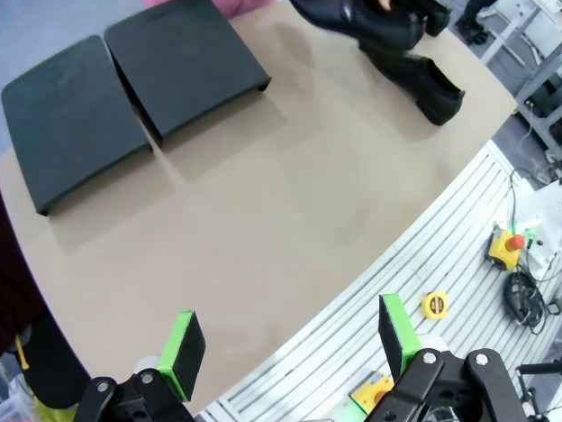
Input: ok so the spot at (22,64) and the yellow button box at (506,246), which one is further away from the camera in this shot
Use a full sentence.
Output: Comparing the spot at (22,64) with the yellow button box at (506,246), the object at greater depth is the spot at (22,64).
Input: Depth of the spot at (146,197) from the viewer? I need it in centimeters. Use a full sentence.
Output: From the lens, the spot at (146,197) is about 50 cm away.
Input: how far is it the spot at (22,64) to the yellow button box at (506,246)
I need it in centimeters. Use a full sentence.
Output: From the spot at (22,64) to the yellow button box at (506,246) it is 253 cm.
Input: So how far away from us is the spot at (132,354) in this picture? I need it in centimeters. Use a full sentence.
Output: From the viewpoint of this photo, the spot at (132,354) is 42 cm away.
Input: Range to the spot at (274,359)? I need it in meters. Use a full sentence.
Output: The distance between the lens and the spot at (274,359) is 0.58 m.
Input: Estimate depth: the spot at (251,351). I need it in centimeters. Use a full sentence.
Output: The spot at (251,351) appears at a camera distance of 45 cm.
